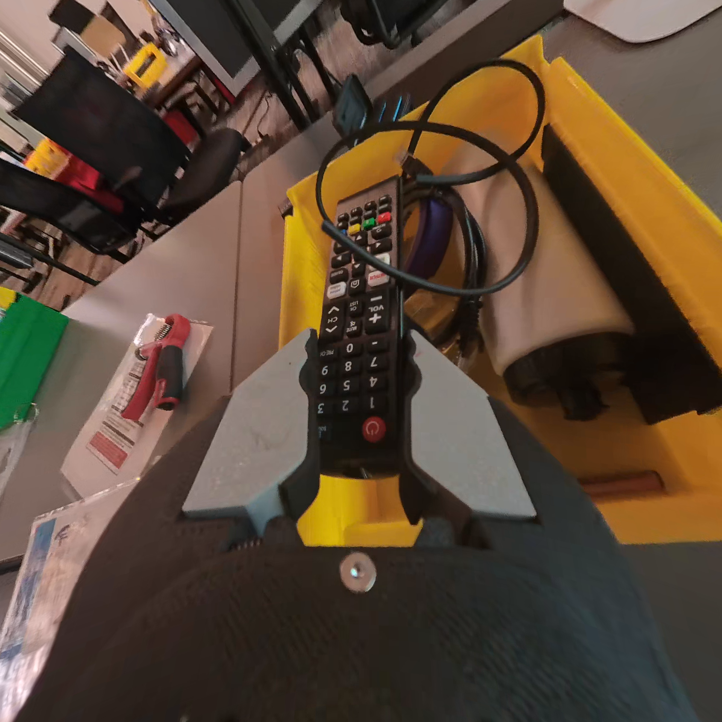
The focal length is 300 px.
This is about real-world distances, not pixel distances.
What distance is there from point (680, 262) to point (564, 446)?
0.115 metres

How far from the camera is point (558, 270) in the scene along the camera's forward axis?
170 millimetres

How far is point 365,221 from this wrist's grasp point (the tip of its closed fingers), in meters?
0.066

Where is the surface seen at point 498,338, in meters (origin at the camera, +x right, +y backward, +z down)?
(0.082, -0.181, -0.014)

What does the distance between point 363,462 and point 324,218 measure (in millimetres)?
231

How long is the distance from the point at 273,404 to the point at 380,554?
5.2cm

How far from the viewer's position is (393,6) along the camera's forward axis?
1.282 meters

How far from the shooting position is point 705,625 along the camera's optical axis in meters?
0.143

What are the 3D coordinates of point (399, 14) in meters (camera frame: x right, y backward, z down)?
(0.168, -1.308, -1.495)

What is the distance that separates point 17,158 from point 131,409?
4176 millimetres

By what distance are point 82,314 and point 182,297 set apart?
41.6cm

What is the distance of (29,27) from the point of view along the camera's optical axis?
13.677 feet

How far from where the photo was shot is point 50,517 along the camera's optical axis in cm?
44.5

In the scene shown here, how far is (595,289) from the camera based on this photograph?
0.527 ft

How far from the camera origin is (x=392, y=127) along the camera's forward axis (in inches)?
9.31

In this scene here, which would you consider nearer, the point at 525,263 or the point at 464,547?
the point at 464,547

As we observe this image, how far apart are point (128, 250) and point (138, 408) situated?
3.517m

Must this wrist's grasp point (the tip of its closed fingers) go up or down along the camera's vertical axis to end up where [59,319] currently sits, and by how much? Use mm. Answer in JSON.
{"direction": "up", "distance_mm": 85}

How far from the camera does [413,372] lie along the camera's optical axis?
0.104m

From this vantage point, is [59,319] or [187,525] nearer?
[187,525]

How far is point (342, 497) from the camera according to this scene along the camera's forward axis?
20.7 centimetres

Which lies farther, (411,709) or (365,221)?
(365,221)

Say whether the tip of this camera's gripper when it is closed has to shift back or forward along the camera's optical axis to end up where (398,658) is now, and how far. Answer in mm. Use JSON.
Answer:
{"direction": "back", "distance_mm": 111}

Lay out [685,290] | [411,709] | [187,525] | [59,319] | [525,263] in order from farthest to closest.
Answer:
[59,319]
[525,263]
[685,290]
[187,525]
[411,709]

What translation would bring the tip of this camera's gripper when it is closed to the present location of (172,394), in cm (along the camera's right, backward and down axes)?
(-23.8, -23.0, 5.7)

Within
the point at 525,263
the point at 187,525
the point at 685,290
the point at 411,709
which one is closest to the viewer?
the point at 411,709

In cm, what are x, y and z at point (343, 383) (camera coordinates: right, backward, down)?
(-0.7, -12.6, 0.9)
